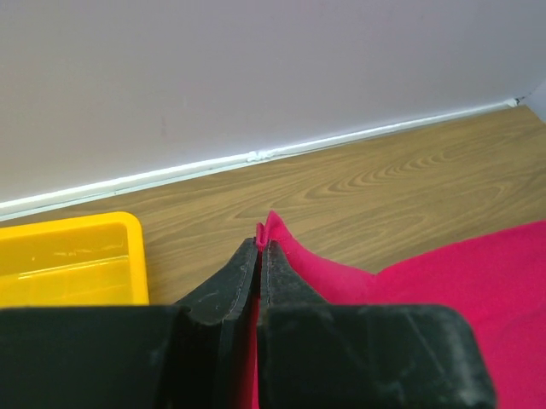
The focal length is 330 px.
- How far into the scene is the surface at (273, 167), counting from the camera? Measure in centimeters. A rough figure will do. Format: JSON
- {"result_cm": 43}
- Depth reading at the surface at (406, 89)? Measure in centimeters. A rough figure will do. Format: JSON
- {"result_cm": 46}
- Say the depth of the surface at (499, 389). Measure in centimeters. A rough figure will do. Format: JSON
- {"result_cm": 31}
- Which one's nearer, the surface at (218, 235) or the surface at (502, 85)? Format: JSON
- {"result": "surface at (218, 235)"}
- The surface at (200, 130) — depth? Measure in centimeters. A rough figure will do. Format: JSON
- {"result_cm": 37}
